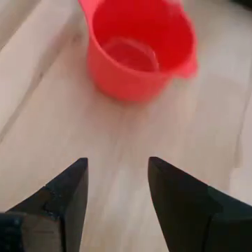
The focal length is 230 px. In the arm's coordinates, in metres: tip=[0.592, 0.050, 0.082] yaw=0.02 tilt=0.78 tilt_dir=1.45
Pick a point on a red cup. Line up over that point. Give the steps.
Red cup: pixel (136, 45)
Spot straight below the gripper: (94, 189)
Gap right in the image ≈ 0.039 m
Gap up in the image ≈ 0.136 m
Image right, in the arm's axes = (cos(yaw), sin(yaw)) = (cos(0.02), sin(0.02)) = (1.000, 0.020)
Image up, in the arm's axes = (-sin(yaw), cos(yaw)) = (-0.020, 1.000)
Move = gap right × image right + gap up × image up = 0.039 × (1.000, 0.020) + 0.136 × (-0.020, 1.000) = (0.036, 0.137) m
New position = tip + move = (0.592, 0.050) + (0.036, 0.137) = (0.628, 0.187) m
Length of the move = √(0.036² + 0.137²) = 0.142 m
Lined up to begin with (within 0.02 m)? 0.142 ≥ 0.02, so no
